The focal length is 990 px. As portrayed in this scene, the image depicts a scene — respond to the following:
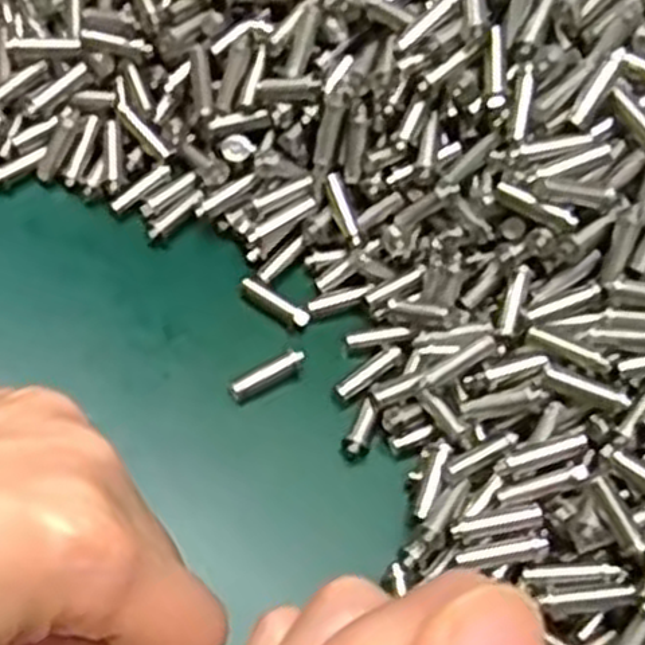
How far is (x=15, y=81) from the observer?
287mm

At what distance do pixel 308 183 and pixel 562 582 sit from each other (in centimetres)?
12.5

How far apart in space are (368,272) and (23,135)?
0.356 ft

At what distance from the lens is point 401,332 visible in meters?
0.269

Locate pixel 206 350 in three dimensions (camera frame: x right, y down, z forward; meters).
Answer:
(-0.031, 0.007, 0.265)

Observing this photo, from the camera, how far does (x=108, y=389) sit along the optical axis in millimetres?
263

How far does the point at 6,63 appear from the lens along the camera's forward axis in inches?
11.21

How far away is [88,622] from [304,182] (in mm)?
146

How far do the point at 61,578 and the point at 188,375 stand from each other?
0.104 meters

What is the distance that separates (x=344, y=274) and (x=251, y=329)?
0.030 m

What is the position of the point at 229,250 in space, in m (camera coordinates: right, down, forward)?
(-0.027, -0.020, 0.282)

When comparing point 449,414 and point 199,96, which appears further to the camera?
point 199,96

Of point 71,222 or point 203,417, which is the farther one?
point 71,222

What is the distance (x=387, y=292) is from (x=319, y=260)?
0.93 inches

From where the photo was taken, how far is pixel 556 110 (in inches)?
9.88

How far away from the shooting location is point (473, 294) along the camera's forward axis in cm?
26.3

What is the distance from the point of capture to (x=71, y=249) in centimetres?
28.2

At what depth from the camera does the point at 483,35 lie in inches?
10.18

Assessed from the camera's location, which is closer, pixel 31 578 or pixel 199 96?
pixel 31 578

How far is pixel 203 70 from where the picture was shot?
0.281m

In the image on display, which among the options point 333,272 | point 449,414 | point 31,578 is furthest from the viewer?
point 333,272

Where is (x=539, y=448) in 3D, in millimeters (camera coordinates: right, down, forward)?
(51, 30, 236)

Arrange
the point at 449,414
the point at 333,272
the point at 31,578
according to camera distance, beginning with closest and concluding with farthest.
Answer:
the point at 31,578, the point at 449,414, the point at 333,272
